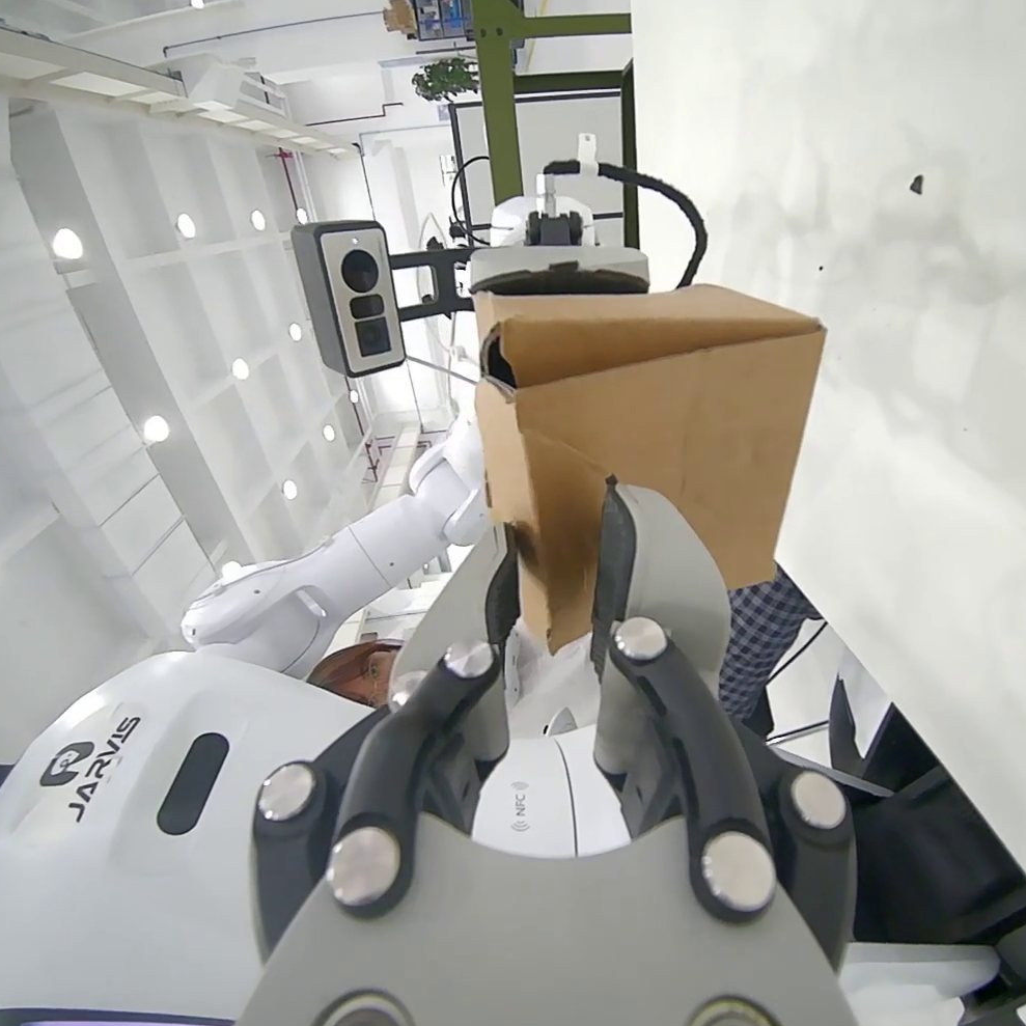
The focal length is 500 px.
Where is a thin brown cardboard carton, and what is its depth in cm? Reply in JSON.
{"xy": [682, 396], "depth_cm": 13.4}
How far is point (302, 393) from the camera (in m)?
5.731
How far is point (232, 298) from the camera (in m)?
4.827
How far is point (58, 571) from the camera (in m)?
3.257
